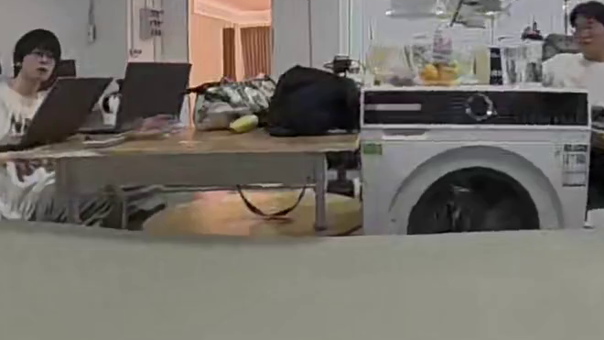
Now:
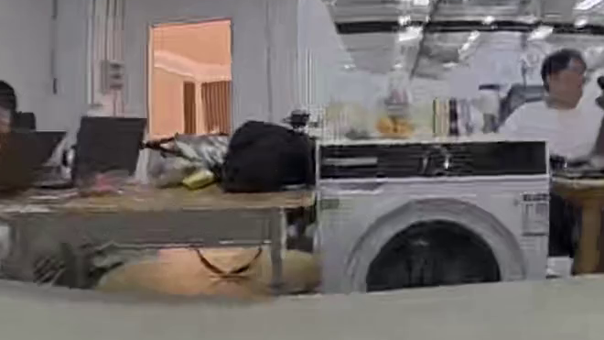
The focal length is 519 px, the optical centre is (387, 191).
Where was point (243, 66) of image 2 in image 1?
[284, 11]
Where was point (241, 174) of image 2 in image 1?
[285, 118]
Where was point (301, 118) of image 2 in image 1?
[343, 64]
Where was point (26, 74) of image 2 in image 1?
[67, 23]
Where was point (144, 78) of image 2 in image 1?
[184, 24]
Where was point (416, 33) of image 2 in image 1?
out of view
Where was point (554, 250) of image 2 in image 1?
[593, 201]
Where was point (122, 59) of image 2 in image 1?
[161, 5]
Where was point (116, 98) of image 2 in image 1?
[156, 44]
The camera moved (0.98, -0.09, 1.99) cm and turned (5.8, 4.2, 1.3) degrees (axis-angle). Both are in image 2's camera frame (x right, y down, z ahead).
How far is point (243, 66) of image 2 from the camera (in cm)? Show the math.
In image 1: (284, 11)
Lens distortion: too large to triangulate
Depth by eye ≈ 603.3 cm
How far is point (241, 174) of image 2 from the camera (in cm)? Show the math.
In image 1: (285, 118)
Lens distortion: small
With the camera's turn undone = (285, 118) rotated by (-5.8, -4.2, -1.3) degrees = (245, 173)
Parallax in x = 245 - 241 = 4 px, too small to triangulate
Depth by eye ≈ 119.5 cm
